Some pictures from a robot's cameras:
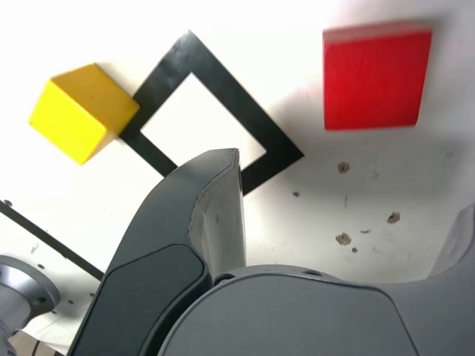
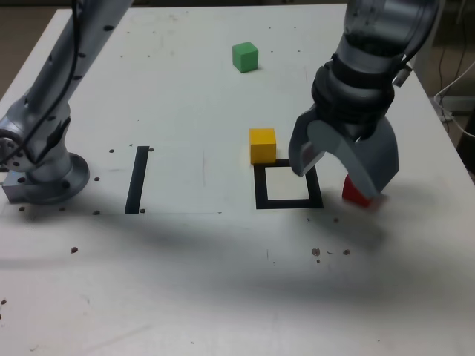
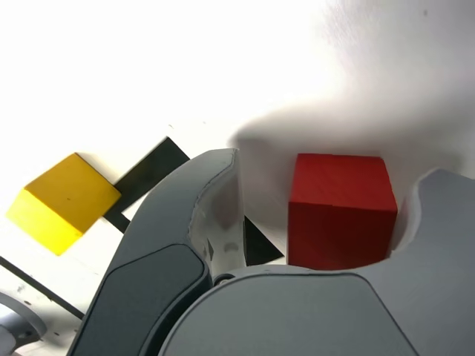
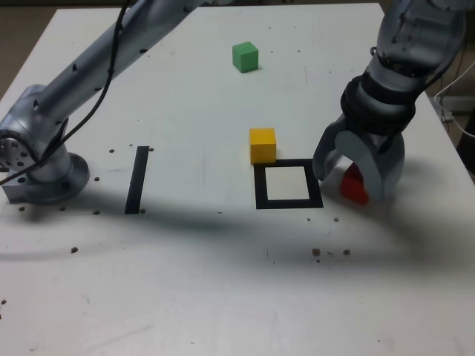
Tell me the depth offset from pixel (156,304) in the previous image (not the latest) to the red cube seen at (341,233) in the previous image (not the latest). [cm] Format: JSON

{"answer_cm": 5}

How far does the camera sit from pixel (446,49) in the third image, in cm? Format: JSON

{"answer_cm": 11}

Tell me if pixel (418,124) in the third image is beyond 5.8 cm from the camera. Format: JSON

{"answer": true}

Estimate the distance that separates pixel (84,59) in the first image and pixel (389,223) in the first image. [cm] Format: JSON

{"answer_cm": 24}

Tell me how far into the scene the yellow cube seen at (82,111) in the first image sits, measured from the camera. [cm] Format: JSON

{"answer_cm": 16}

